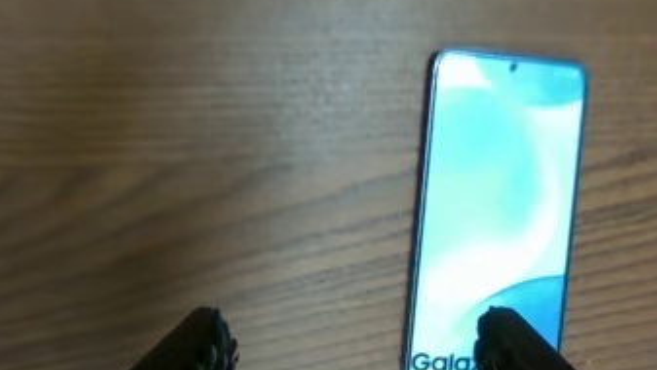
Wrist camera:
> What's the camera depth reading for the spot at pixel (108, 24), in metres? Leave out the unit.
0.263
> Along the viewing direction, how far away is the spot at pixel (26, 258), in metres? Leave out the unit.
0.273
> How far from the camera would you say the spot at pixel (277, 73) is, in metres? Leave out the unit.
0.277
> Guess how far the spot at pixel (53, 160) is from the lens. Give it in metres. Leave out the unit.
0.268
> I want to know how far the spot at pixel (578, 322) is from the camera. Give it in metres. Leave out the unit.
0.318
> Depth estimate for the spot at pixel (406, 102), please. Give it in metres. Leave out the unit.
0.287
> Taking depth into account, what's the distance between the spot at pixel (277, 73) and the spot at pixel (26, 258), in metres? Leave out the unit.
0.132
